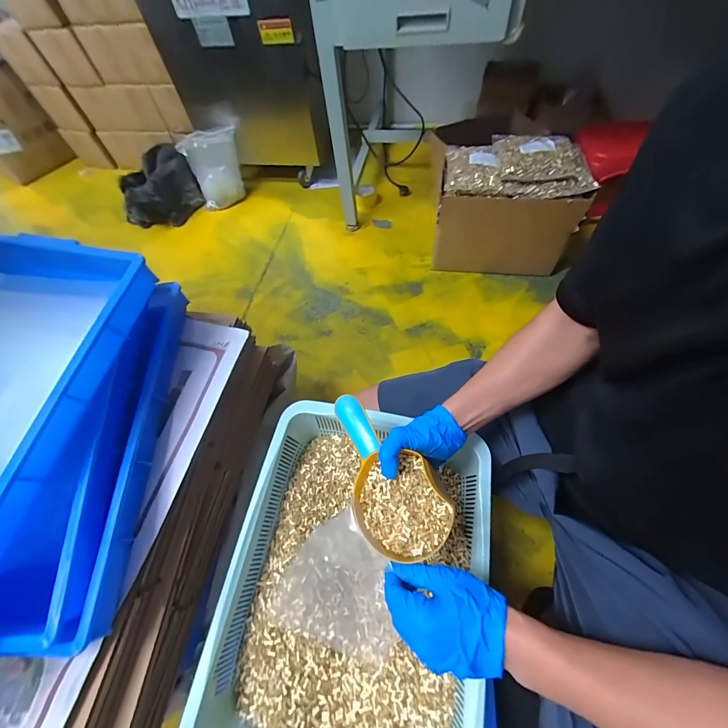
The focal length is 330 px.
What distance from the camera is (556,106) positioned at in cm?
118.5

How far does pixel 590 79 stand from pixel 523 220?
2.944ft

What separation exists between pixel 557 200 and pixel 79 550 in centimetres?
106.5

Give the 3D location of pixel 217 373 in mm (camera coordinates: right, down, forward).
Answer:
(-203, 13, 451)

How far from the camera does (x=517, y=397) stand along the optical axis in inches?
15.51

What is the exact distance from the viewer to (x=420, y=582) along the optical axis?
12.44 inches

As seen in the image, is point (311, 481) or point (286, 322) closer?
point (311, 481)

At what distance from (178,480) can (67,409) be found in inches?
5.56

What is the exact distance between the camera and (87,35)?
1.104 metres

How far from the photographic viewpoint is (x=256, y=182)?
1.375 m

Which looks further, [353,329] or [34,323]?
[353,329]

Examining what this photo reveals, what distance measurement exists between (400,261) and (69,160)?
1.791 meters

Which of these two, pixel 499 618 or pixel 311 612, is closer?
pixel 499 618

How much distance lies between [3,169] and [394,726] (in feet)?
8.139

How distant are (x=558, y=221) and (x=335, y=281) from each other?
63.2 centimetres

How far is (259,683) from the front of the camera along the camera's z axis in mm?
407

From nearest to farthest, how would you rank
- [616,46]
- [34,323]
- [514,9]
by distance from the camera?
[34,323]
[514,9]
[616,46]

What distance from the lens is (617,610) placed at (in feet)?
0.973

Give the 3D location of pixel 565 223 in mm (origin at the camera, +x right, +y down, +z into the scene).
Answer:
(512, -356, 830)

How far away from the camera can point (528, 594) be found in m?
0.613

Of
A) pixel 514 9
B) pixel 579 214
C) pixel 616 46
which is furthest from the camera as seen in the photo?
pixel 616 46

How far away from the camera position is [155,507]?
38.4 centimetres

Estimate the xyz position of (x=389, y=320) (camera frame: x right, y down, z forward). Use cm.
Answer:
(7.4, -12.8, 96.3)
